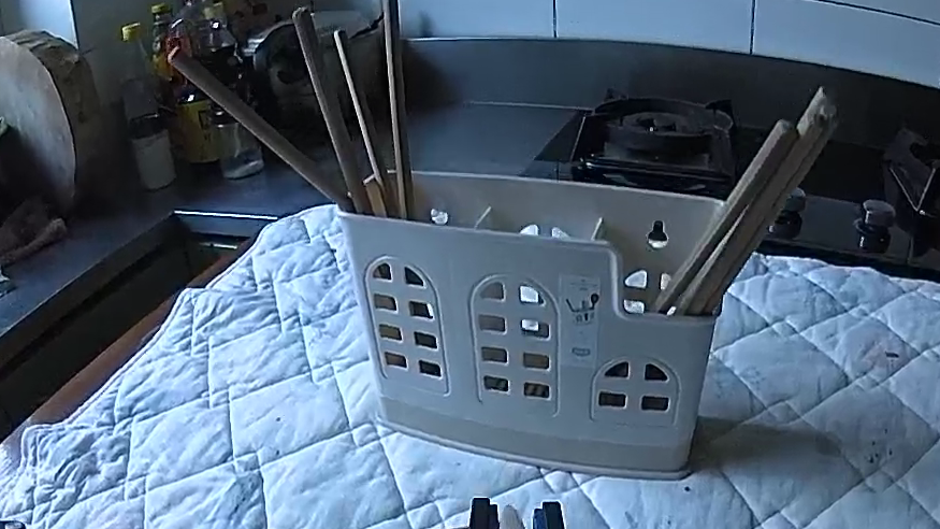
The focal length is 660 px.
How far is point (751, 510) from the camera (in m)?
0.334
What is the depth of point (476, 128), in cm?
97.7
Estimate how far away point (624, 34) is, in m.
0.979
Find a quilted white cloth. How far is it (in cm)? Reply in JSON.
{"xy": [881, 509], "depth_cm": 32.1}
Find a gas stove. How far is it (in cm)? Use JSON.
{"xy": [928, 208], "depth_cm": 67.2}
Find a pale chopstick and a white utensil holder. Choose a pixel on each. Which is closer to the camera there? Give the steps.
Pale chopstick: pixel (332, 126), depth ≈ 28.6 cm
White utensil holder: pixel (517, 334), depth ≈ 32.4 cm
Compare the depths: 28.6 < 32.4
Closer: pale chopstick
